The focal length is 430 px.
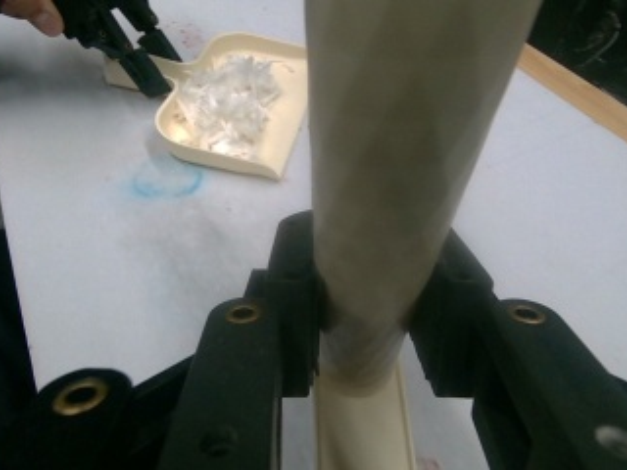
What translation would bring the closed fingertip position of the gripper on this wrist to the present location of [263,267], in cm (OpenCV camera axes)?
(-4.4, 1.4, 15.9)

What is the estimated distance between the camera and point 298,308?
78mm

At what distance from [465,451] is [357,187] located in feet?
0.612

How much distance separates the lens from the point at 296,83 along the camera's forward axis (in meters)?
0.399

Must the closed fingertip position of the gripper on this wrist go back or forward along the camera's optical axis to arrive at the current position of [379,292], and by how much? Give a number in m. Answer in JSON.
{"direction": "back", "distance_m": 0.032}

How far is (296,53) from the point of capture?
1.405 ft

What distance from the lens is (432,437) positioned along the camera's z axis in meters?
0.202

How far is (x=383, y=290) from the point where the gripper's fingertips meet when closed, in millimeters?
32

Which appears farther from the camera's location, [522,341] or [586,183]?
[586,183]

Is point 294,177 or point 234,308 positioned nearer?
point 234,308

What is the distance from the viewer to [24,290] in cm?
24.7

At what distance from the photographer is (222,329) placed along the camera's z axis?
0.068 m

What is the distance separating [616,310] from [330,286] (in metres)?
0.272

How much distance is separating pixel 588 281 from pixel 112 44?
384 millimetres

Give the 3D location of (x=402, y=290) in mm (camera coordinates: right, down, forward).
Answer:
(17, 11, 81)

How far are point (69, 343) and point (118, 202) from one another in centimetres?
10.3

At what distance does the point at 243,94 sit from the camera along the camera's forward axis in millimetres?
347

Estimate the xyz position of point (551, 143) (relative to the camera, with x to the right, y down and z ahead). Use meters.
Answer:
(0.217, -0.083, 0.380)

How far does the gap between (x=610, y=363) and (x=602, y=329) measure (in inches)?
0.89

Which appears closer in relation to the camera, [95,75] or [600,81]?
[95,75]

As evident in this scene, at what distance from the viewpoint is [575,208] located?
12.93 inches

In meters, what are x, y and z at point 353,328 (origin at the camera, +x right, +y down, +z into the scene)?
(0.009, 0.020, 0.090)

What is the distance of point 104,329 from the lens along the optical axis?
236mm

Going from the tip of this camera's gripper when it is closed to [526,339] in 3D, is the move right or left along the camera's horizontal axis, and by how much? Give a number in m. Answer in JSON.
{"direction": "right", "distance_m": 0.020}

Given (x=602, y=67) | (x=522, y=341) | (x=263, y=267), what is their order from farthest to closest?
1. (x=602, y=67)
2. (x=263, y=267)
3. (x=522, y=341)

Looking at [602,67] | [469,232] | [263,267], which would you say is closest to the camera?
[263,267]

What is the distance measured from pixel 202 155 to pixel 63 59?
0.200 m
